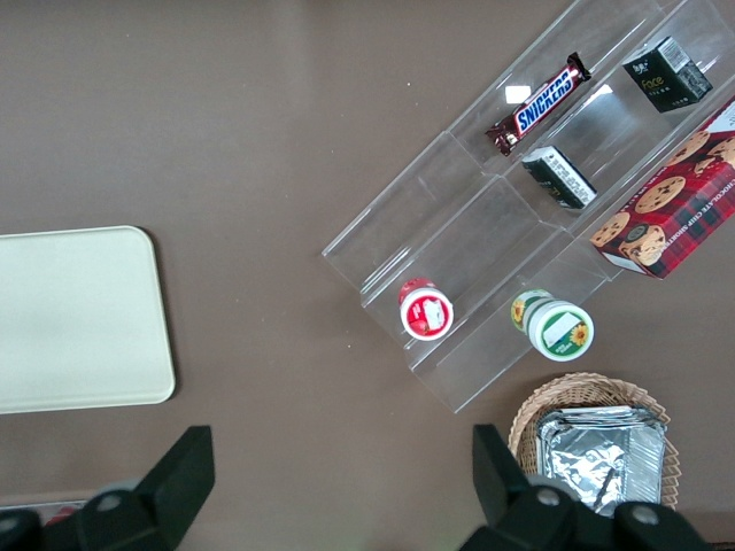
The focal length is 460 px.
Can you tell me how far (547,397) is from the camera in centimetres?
61.5

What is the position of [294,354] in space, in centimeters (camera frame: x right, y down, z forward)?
(-11.3, 11.6, 64.3)

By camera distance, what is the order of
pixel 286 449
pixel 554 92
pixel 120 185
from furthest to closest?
pixel 286 449 → pixel 120 185 → pixel 554 92

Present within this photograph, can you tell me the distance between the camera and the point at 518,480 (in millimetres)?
107

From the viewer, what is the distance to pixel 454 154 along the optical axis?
589 millimetres

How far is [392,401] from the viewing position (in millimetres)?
652

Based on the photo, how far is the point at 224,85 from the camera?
1.908 ft

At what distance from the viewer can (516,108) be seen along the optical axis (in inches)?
21.35

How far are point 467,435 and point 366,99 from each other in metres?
0.483

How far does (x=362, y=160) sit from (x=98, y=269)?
1.282ft

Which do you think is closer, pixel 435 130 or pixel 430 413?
pixel 435 130

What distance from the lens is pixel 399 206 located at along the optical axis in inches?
23.77

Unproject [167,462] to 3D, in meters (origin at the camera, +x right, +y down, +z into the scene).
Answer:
(-0.053, 0.049, 0.118)

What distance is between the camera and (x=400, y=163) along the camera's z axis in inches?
23.42

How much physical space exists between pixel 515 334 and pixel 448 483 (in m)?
0.263

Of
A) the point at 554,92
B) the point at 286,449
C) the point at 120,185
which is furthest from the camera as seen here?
the point at 286,449

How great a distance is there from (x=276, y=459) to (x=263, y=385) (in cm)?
11.7

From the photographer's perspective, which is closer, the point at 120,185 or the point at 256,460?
the point at 120,185

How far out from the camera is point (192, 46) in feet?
1.883

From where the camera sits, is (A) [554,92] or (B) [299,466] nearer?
(A) [554,92]

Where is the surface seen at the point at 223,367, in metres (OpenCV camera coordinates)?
(-0.215, 0.137, 0.650)

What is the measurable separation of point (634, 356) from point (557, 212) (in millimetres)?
231

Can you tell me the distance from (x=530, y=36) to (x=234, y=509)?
2.530ft
